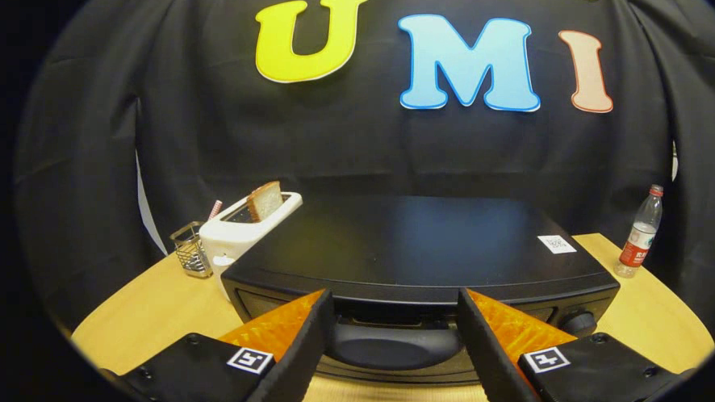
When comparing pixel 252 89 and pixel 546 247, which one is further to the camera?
pixel 252 89

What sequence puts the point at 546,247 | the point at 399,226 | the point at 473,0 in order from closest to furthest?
the point at 546,247, the point at 399,226, the point at 473,0

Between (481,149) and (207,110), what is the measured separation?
2.462 ft

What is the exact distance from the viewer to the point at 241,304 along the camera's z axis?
202 millimetres

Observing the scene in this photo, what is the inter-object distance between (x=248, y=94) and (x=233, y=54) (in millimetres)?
165

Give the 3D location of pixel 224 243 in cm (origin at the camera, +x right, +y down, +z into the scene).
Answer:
(-18.1, 6.5, 32.3)

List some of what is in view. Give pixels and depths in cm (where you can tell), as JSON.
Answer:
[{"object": "white pop-up toaster", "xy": [244, 230], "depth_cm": 34.0}, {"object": "wire-mesh cup", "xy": [190, 250]}, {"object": "pale wooden desk", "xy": [144, 311]}, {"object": "red-labelled plastic bottle", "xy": [641, 232]}]

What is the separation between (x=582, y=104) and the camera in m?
0.47

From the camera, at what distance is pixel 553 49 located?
0.44 metres

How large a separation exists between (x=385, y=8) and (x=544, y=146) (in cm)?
58.3

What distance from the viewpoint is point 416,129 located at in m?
0.57

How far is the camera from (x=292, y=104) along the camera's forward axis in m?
0.60

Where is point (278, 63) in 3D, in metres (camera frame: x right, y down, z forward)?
(-0.219, -0.393, 0.568)

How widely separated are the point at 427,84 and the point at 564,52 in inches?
16.99

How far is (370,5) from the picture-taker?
1.643ft

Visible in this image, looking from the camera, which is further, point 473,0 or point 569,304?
point 473,0

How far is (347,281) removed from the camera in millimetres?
183

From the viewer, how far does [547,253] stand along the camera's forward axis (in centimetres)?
18.5
